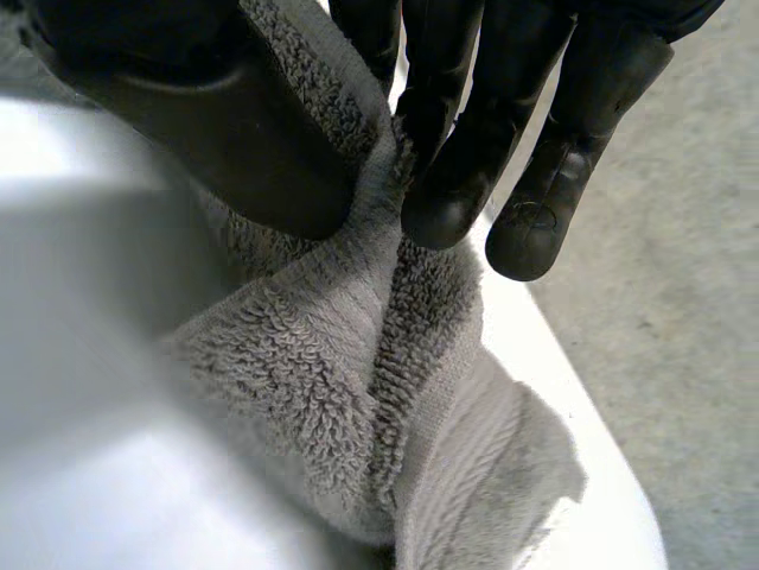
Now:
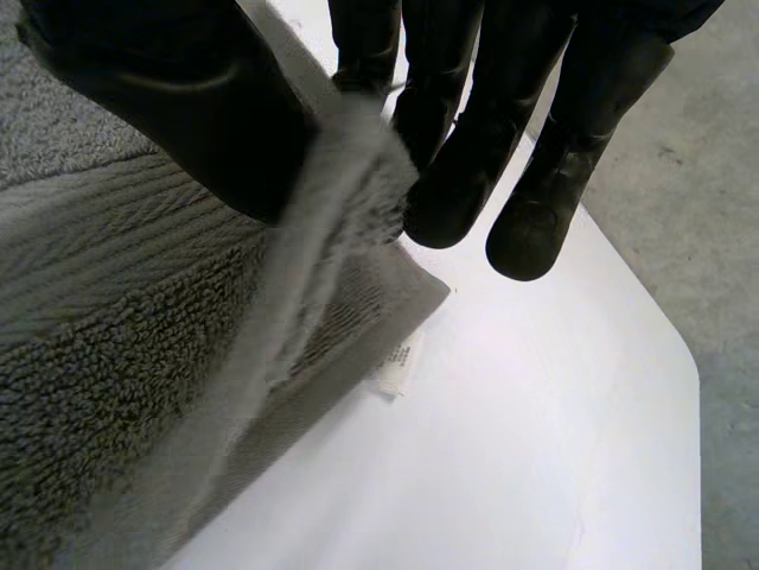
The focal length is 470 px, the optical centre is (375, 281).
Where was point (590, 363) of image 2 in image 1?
[604, 533]
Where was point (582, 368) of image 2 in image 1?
[601, 540]
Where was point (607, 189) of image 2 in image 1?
[591, 347]
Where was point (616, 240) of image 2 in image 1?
[593, 393]
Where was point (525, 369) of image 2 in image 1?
[573, 549]
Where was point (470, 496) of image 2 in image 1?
out of view
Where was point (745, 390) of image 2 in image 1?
[695, 549]
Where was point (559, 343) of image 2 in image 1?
[584, 514]
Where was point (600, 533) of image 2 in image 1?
out of view
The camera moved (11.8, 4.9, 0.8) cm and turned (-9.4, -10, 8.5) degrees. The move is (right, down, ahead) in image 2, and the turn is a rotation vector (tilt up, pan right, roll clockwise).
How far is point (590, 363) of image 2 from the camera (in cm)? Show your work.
In image 1: (604, 533)
Lens distortion: small
With the camera's turn undone = (604, 533) rotated by (9.4, 10, -8.5) degrees = (727, 420)
Shift in x = 727 - 590 = 137 px
Pixels from centre = 727 - 375 = 352 px
Depth = (focal length * move right - pixels from centre * move ahead) / shift = (470 * 11.8 - 352 * 0.8) / 137 = (5546 - 281.6) / 137 = 5264.4 / 137 = 38.4 cm
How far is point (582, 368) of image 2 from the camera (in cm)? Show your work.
In image 1: (601, 540)
Lens distortion: small
With the camera's turn undone = (601, 540) rotated by (9.4, 10, -8.5) degrees = (724, 427)
Shift in x = 724 - 582 = 142 px
Pixels from centre = 724 - 375 = 349 px
Depth = (focal length * move right - pixels from centre * move ahead) / shift = (470 * 11.8 - 349 * 0.8) / 142 = (5546 - 279.2) / 142 = 5266.8 / 142 = 37.1 cm
